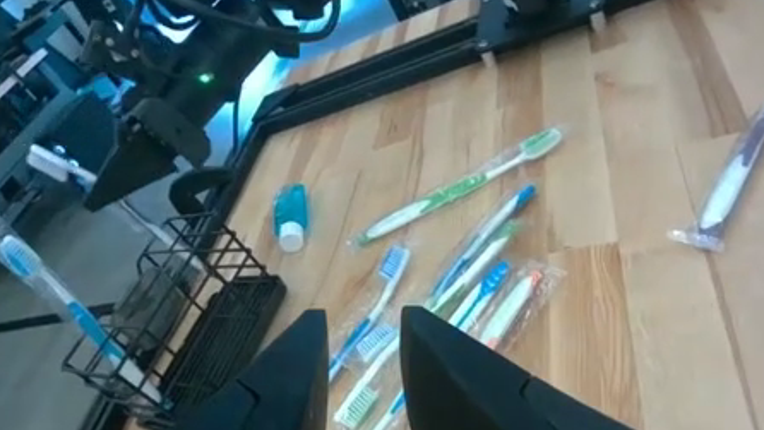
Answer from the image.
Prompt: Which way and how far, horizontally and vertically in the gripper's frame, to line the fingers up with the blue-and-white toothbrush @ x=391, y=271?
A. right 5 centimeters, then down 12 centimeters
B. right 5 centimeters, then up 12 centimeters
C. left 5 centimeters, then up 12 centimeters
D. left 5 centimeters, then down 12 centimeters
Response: A

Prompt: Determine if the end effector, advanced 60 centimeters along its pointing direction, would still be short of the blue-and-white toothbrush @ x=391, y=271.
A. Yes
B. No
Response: B

